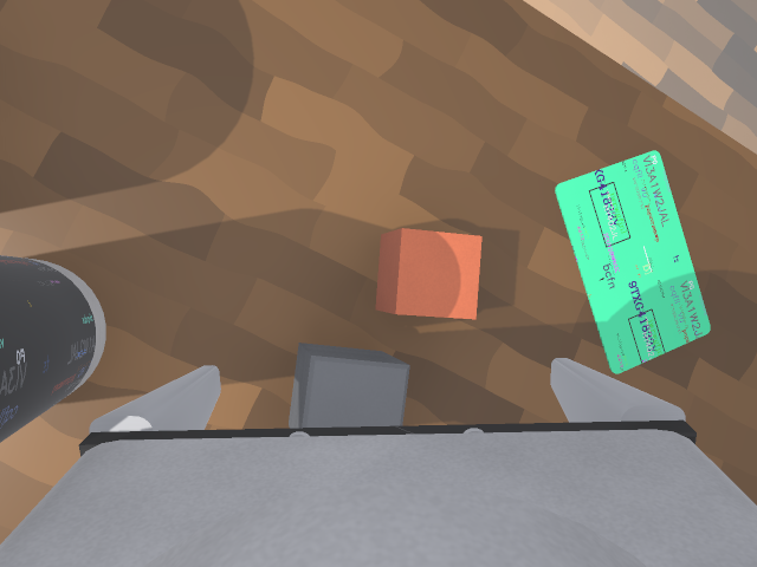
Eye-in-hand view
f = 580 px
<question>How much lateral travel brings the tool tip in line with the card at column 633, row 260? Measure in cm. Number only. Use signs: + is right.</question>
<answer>10.8</answer>
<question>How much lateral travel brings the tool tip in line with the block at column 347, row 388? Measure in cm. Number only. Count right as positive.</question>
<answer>-1.2</answer>
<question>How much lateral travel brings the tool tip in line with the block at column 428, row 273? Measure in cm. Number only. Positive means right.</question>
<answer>1.5</answer>
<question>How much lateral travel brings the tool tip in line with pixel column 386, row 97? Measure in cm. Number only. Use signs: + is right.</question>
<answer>0.1</answer>
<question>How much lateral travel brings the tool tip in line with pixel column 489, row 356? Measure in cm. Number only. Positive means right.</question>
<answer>4.3</answer>
